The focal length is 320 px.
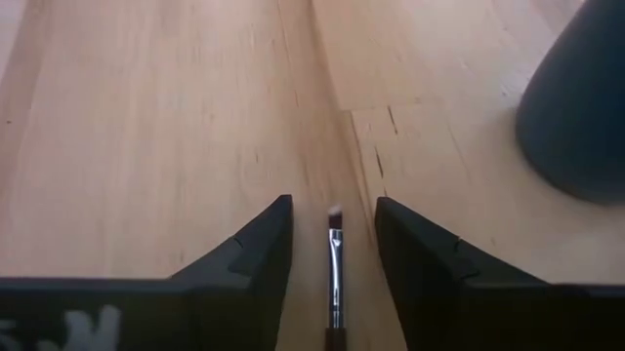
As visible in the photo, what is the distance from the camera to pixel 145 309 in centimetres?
3.4

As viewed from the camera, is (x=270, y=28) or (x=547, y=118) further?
(x=270, y=28)

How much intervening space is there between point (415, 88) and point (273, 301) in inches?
3.95

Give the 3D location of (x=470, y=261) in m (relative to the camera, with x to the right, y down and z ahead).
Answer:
(0.032, 0.017, 0.064)

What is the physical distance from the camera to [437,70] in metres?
0.134

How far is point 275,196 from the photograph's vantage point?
4.27 inches

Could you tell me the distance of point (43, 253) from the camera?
98 mm

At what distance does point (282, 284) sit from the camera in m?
0.086

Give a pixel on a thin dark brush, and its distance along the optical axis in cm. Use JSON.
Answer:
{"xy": [335, 255], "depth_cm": 10.0}

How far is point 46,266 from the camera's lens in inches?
3.80

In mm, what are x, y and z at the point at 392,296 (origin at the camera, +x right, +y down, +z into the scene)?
(24, 36, 93)

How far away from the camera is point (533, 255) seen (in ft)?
0.337

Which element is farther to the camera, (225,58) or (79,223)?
(225,58)

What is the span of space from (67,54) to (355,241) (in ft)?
0.459

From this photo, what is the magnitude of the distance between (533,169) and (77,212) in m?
0.161

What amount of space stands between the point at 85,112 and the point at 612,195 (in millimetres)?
187

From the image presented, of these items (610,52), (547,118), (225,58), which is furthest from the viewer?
(225,58)

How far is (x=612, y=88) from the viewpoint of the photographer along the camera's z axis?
7.9 centimetres
